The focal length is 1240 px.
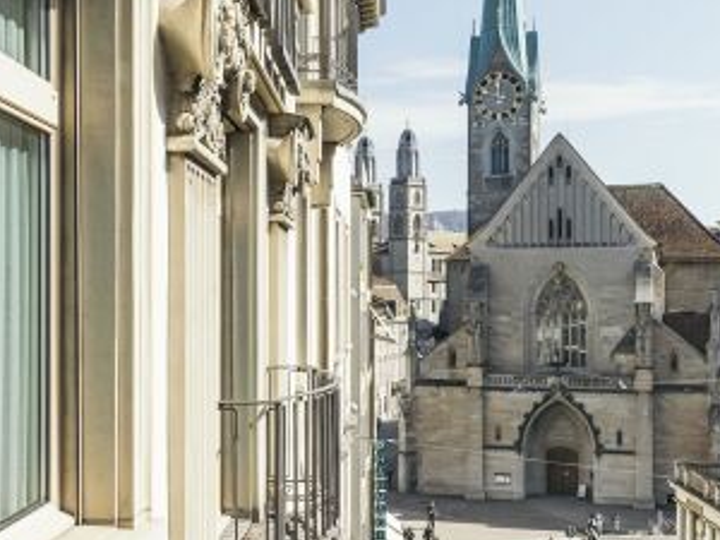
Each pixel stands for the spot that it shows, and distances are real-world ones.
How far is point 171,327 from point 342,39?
25.5 feet

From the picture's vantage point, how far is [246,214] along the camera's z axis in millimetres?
6681

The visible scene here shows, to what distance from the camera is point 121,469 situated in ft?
12.7

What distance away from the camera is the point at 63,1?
3.80 metres

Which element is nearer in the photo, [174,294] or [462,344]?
[174,294]

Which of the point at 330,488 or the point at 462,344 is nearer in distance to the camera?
the point at 330,488

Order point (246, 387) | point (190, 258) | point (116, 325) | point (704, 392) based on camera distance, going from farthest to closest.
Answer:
point (704, 392), point (246, 387), point (190, 258), point (116, 325)

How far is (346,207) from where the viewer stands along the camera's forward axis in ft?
63.5

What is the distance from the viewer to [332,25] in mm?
11629

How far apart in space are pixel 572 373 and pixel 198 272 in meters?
60.0

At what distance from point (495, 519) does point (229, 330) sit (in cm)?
5456

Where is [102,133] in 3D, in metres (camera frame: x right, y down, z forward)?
(-0.79, -0.42, 3.79)

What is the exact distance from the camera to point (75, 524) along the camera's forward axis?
3.86 meters

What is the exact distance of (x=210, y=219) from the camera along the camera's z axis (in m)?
5.03

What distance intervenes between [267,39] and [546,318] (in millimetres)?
58526

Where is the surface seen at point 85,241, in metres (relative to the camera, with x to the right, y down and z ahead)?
(-0.85, -0.09, 3.81)

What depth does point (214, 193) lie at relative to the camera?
202 inches

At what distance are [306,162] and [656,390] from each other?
5528 cm

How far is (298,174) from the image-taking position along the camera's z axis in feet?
29.6

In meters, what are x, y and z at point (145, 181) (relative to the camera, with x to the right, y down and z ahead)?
(-0.69, -0.28, 3.94)

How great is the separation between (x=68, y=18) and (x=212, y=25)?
0.63m

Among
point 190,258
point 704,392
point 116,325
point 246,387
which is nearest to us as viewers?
point 116,325
